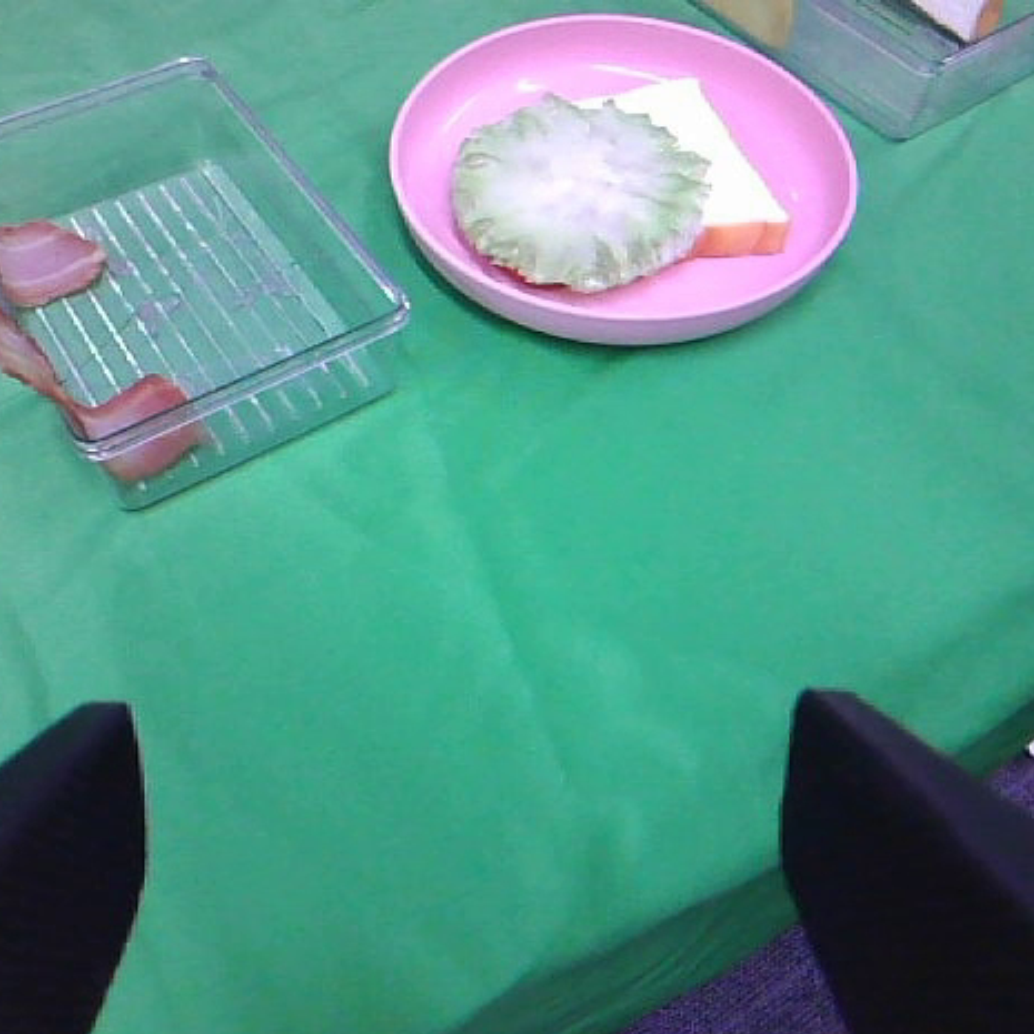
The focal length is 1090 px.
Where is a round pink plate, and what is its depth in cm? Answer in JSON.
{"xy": [577, 56], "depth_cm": 55.9}
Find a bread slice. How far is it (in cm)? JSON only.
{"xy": [743, 216], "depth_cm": 48.6}
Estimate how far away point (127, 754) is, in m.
0.114
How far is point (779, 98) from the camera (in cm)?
53.3
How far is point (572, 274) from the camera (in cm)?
46.8
